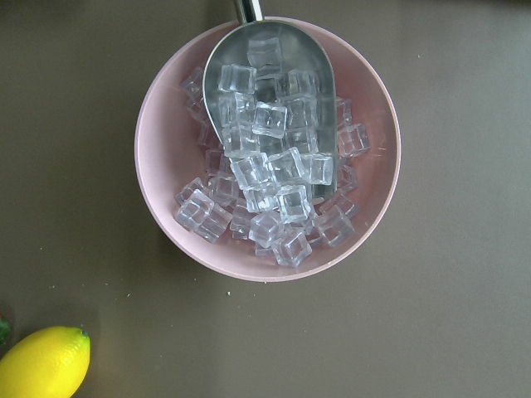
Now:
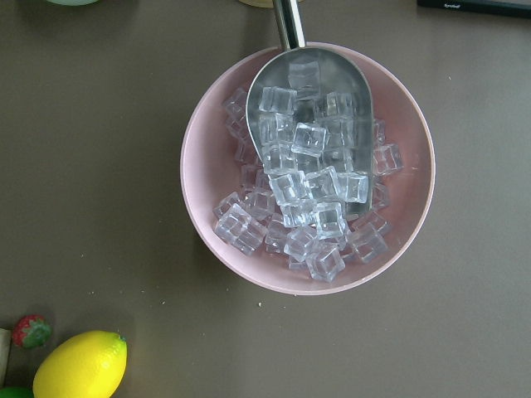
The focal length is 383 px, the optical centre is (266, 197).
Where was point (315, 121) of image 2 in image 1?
[277, 100]
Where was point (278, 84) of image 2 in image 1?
[237, 62]
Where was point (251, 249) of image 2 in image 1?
[216, 236]
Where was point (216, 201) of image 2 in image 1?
[178, 188]
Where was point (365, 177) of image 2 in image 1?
[330, 158]
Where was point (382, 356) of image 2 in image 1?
[354, 341]
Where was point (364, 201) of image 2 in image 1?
[329, 182]
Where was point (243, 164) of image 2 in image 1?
[207, 148]
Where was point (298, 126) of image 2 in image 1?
[258, 106]
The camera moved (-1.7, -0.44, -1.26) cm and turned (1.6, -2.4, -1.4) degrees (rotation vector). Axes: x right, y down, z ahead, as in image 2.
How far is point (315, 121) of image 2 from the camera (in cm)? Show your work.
Same point in image 1: (277, 100)
Lens distortion: small
With the camera's turn undone = (277, 100) rotated by (-1.6, 2.4, 1.4) degrees = (295, 112)
Disparity in x = 295 - 315 = -20 px
Pixels from centre = 295 - 266 = 29 px
Depth = (focal length · move right - pixels from centre · move ahead) / disparity = (383 · (-1.7) - 29 · (-1.26)) / (-20) = (-651.1 - (-36.54)) / (-20) = -614.56 / (-20) = 30.7 cm
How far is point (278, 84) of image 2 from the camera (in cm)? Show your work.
Same point in image 1: (237, 62)
Lens distortion: small
With the camera's turn undone = (237, 62) rotated by (-1.6, 2.4, 1.4) degrees = (256, 74)
Disparity in x = 256 - 278 = -22 px
Pixels from centre = 256 - 266 = -10 px
Depth = (focal length · move right - pixels from centre · move ahead) / disparity = (383 · (-1.7) - (-10) · (-1.26)) / (-22) = (-651.1 - 12.6) / (-22) = -663.7 / (-22) = 30.2 cm
